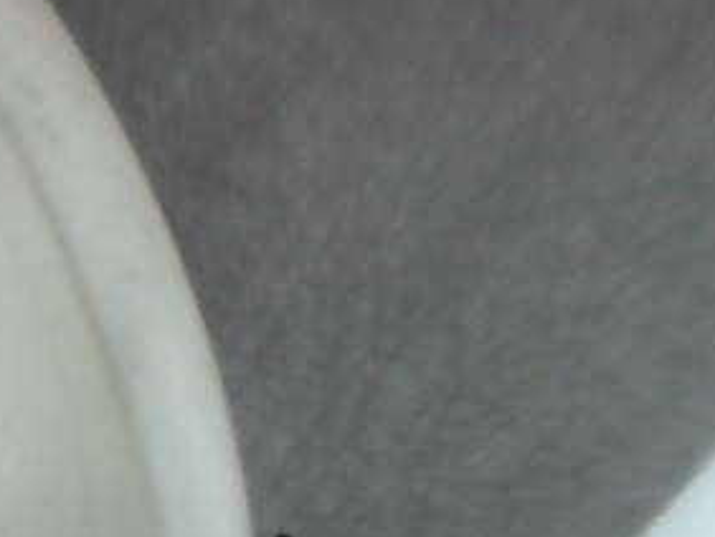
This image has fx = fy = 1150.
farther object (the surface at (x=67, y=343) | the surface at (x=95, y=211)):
The surface at (x=67, y=343).
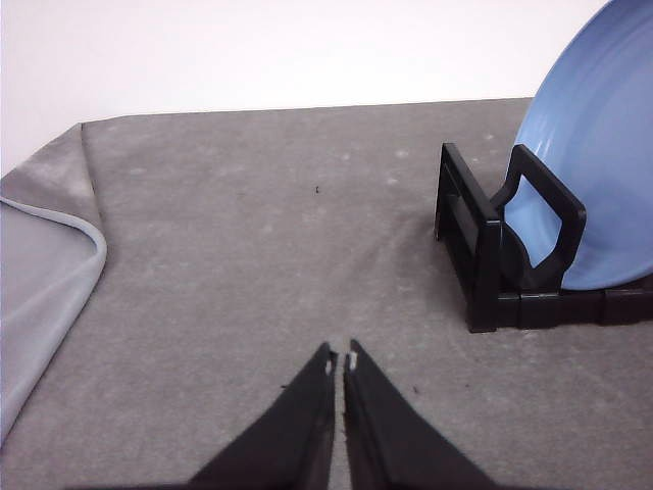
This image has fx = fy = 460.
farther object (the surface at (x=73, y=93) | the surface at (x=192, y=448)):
The surface at (x=73, y=93).
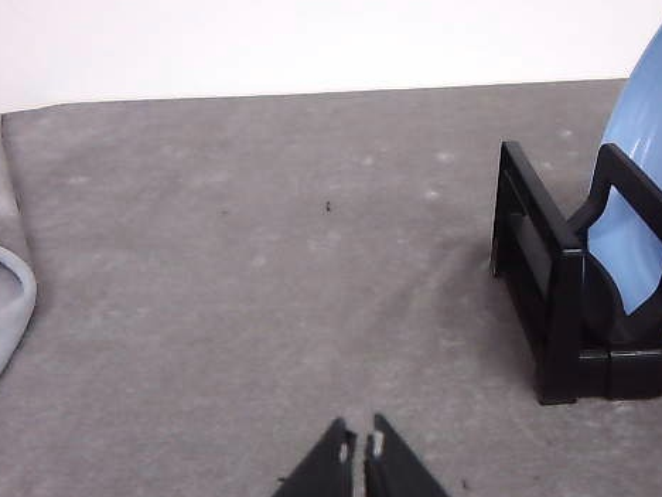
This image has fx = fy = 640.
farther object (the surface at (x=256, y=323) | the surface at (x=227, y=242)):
The surface at (x=227, y=242).
